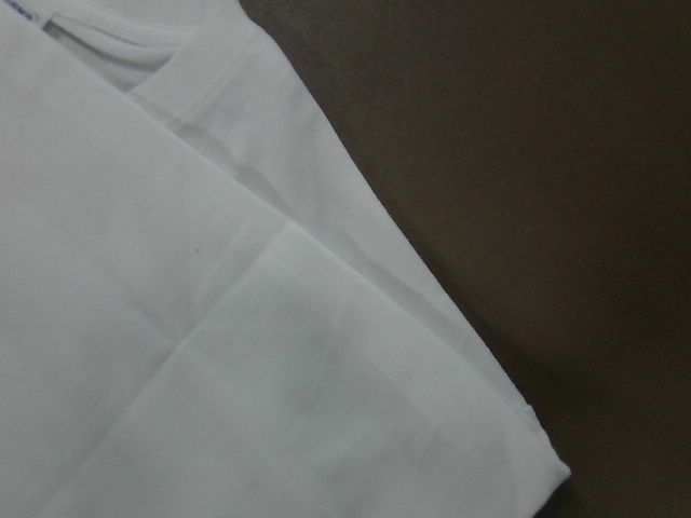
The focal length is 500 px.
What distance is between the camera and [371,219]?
0.189 metres

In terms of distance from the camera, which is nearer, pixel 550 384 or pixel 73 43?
pixel 550 384

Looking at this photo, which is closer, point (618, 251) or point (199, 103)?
point (618, 251)

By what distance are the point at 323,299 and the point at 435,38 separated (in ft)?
0.364

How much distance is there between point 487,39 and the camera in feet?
0.631

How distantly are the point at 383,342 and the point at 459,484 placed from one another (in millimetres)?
54

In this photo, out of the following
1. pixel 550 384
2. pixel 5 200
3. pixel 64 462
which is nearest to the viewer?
pixel 550 384

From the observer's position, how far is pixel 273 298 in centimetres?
19.1

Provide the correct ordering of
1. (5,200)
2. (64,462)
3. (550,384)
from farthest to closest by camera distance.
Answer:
(5,200) > (64,462) > (550,384)

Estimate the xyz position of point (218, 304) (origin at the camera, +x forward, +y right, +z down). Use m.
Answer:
(0.194, -0.050, 0.018)

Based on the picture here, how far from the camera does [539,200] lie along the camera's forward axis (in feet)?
0.596

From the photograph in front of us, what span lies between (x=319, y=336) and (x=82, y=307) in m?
0.100

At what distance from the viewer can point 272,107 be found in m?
0.201

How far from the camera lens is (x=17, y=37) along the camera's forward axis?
0.713 feet

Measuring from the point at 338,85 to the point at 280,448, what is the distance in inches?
5.54

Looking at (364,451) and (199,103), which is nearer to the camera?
(364,451)

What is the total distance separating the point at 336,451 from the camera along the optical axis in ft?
0.579

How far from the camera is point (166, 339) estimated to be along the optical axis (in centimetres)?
19.6

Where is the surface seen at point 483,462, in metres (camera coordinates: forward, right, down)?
(0.170, 0.046, 0.070)

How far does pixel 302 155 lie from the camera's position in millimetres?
197

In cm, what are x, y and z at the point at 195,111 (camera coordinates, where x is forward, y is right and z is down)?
(20.6, -6.2, -6.0)

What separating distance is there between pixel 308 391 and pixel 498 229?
3.60 inches

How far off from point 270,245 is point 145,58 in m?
0.100
